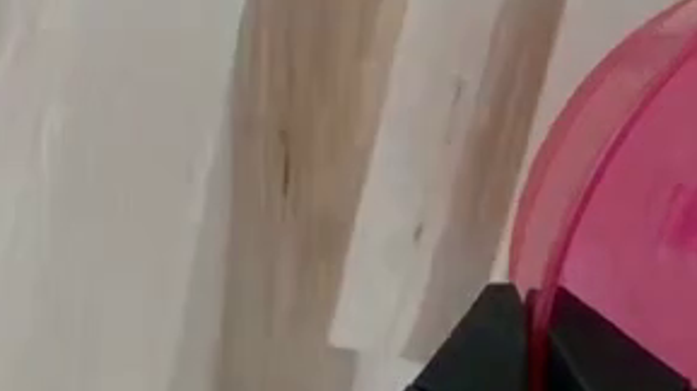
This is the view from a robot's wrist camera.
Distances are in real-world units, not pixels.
[INFO] point-to-point distance point x=437, y=80–point x=244, y=143: 5.9cm.
[INFO] 3D distance between point x=13, y=49 and point x=555, y=372: 19.9cm.
[INFO] depth reading for point x=244, y=143: 23.5cm.
[INFO] point x=47, y=307 vs point x=555, y=372 nearer: Point x=555, y=372.
[INFO] est. distance point x=536, y=380 to point x=319, y=187: 15.5cm.
